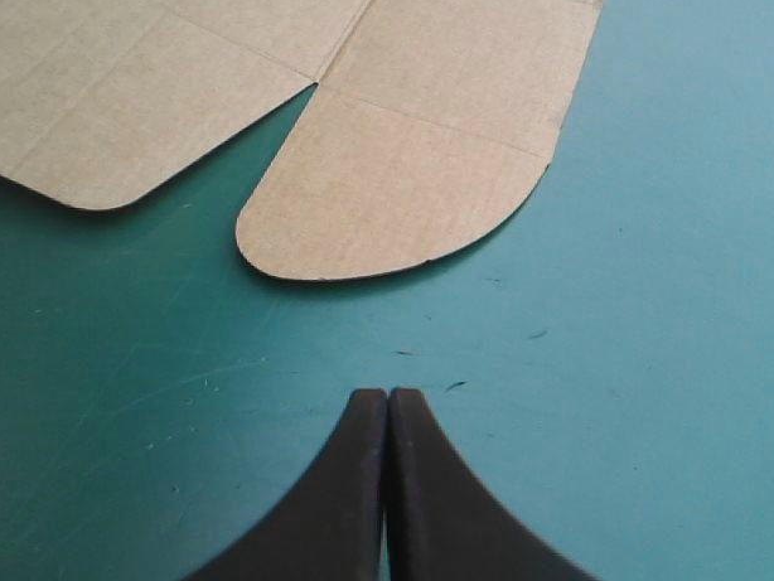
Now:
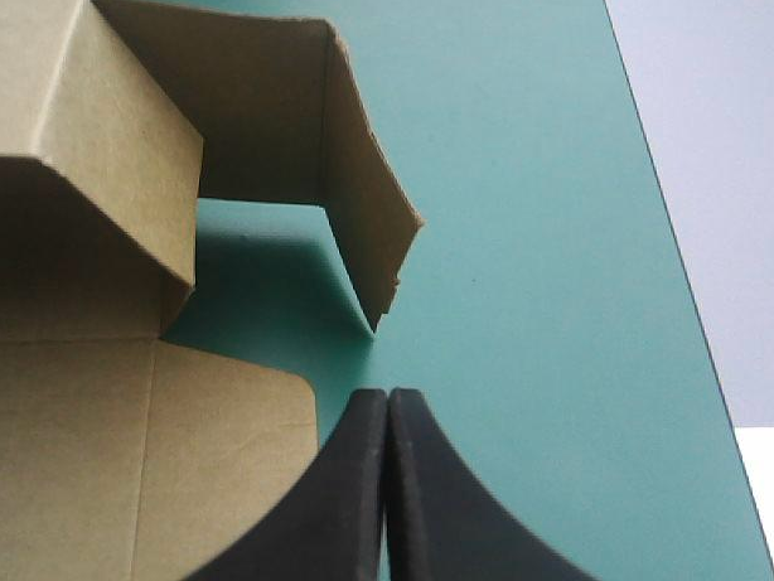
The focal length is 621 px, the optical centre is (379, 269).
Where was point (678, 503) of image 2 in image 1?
out of view
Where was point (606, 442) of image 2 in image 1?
out of view
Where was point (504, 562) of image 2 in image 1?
on the gripper
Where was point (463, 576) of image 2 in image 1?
on the gripper
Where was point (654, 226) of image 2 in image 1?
out of view
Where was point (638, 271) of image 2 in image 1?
out of view
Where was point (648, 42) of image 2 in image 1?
out of view
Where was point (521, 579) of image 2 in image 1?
on the gripper
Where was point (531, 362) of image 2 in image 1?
out of view
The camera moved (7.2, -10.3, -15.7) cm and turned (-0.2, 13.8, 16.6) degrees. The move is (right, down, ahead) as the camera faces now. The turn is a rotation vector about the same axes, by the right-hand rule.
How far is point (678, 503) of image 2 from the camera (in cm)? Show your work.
In image 1: out of view, so can't triangulate
Depth ~ 38.3 cm
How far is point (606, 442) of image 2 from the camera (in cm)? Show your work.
In image 1: out of view, so can't triangulate
Depth ~ 39.9 cm
